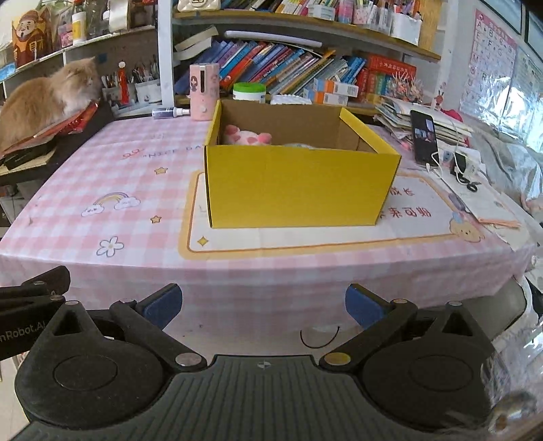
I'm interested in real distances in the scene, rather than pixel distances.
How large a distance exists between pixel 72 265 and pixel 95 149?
39.0cm

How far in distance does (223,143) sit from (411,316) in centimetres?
38.1

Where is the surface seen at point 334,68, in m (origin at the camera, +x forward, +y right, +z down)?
(0.723, 0.247, -0.535)

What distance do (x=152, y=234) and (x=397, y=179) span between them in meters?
0.477

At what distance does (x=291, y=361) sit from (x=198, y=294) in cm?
26.6

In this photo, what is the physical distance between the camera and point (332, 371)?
0.173 feet

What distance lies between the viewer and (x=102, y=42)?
2.276 ft

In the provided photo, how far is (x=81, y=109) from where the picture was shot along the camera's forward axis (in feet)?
1.883

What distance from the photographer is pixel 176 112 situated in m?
0.672

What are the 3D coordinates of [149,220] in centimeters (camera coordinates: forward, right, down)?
(33.9, -15.9, -0.8)

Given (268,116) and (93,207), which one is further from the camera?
(268,116)

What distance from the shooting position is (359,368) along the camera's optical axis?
55 mm

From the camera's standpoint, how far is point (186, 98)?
709mm

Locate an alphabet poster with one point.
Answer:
(489, 64)

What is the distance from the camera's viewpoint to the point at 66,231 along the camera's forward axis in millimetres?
307

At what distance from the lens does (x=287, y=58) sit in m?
0.697

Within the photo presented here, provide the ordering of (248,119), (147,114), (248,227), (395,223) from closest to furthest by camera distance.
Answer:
(248,227) → (395,223) → (248,119) → (147,114)

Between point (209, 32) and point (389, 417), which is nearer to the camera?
point (389, 417)
